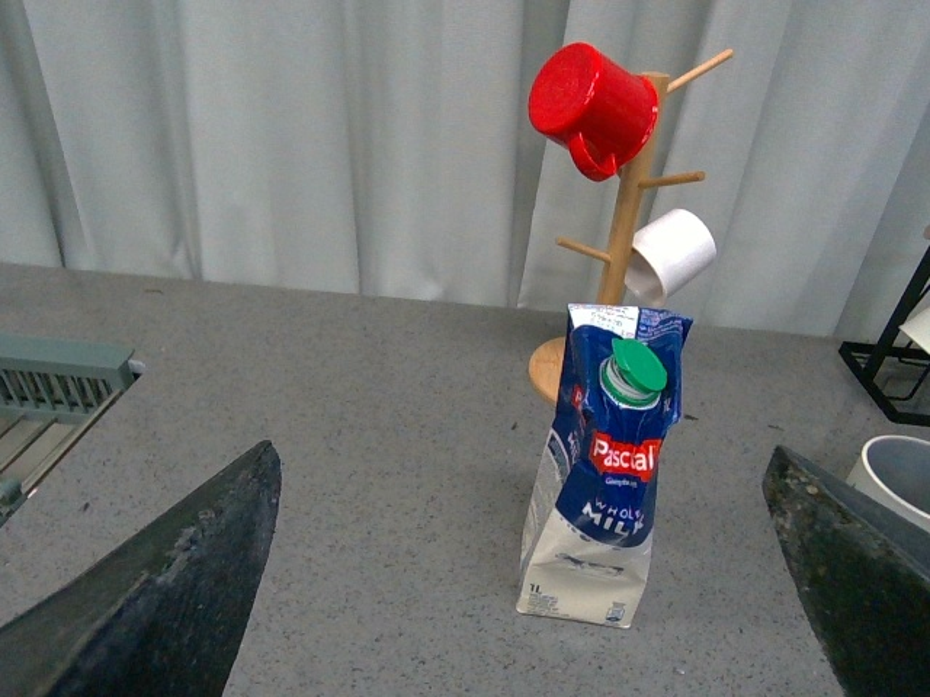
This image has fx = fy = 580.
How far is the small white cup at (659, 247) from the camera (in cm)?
53.0
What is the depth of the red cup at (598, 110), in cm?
42.3
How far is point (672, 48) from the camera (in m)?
0.563
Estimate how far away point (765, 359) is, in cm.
65.6
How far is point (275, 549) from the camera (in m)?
0.408
